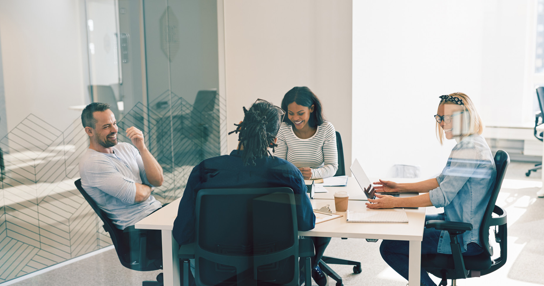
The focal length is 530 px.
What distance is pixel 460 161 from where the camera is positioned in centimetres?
222

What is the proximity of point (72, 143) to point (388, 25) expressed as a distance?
2.06 meters

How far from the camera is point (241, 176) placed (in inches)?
75.6

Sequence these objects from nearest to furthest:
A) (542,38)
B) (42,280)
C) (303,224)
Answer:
(303,224)
(542,38)
(42,280)

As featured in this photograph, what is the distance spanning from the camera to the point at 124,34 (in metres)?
3.34

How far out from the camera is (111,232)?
245 centimetres

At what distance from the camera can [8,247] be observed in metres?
2.89

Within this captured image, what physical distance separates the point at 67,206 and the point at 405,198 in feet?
6.42

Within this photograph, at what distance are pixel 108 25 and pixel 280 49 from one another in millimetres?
1459

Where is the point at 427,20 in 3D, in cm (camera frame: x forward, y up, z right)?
(299, 68, 87)

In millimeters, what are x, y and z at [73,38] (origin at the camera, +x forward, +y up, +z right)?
(3000, 580, -1104)

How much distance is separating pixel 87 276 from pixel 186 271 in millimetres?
1143

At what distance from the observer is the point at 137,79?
3499 millimetres

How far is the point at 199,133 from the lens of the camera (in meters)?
4.21

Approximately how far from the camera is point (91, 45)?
3110mm

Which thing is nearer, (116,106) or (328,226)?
(328,226)

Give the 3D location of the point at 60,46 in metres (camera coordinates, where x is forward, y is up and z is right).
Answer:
(2.95, 0.53, -1.15)

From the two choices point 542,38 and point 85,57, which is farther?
point 85,57

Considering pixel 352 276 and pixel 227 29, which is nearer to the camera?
pixel 352 276

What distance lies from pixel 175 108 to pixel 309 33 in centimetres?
117

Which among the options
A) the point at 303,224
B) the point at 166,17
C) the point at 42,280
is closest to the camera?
the point at 303,224

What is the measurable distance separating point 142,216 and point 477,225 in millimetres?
1543

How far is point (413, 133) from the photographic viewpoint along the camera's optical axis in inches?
126
